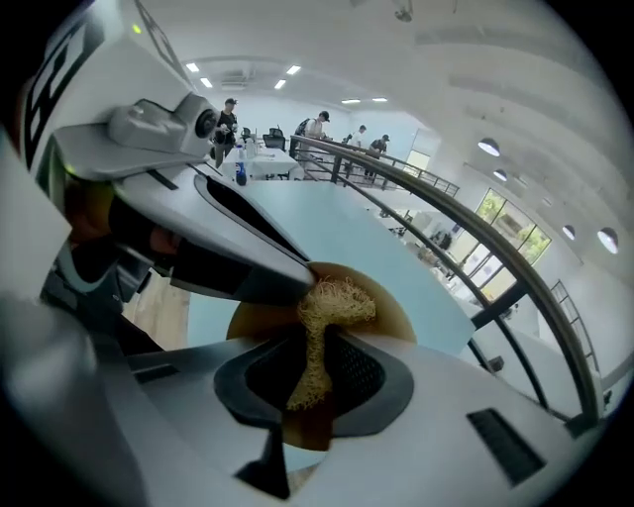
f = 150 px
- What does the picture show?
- A gripper holds a straw-coloured, stringy bundle that flares at both ends, in a bright white room with people in the background.
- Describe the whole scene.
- A fisheye view shows a grey and black gripper holding a tan, fibrous bundle above a brown round object on a pale blue surface. A dark metal railing curves along the right, with windows and hanging lamps beyond it. Several people stand near tables and the railing at the back of the white room.
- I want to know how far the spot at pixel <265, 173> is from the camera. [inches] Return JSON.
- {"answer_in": 58.8}
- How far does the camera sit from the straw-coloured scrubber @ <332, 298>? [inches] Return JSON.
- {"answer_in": 4.0}
